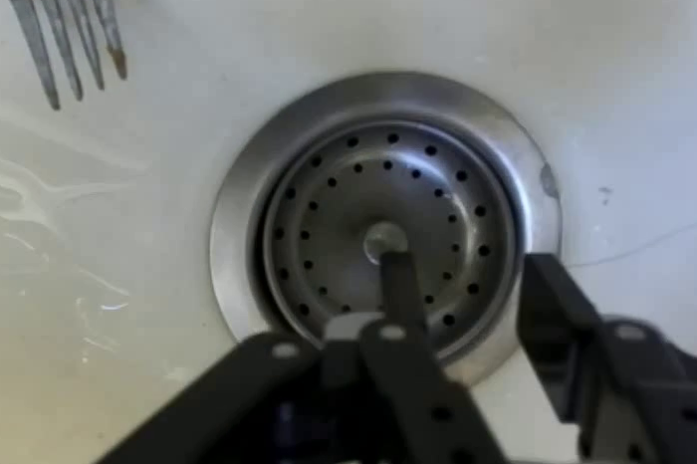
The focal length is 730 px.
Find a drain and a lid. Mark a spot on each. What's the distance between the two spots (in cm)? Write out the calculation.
Drain: at (238, 229), depth ≈ 22.3 cm
Lid: at (372, 190), depth ≈ 22.5 cm
Difference across the image ≈ 4.3 cm
Depth difference = 22.5 - 22.3 = 0.2 cm
Straight-line distance = sqrt(difference across the image^2 + depth difference^2) = sqrt(4.3^2 + 0.2^2) = 4.3 cm
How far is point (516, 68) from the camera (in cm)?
21.3
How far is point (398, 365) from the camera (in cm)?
11.5
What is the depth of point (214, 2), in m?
0.20
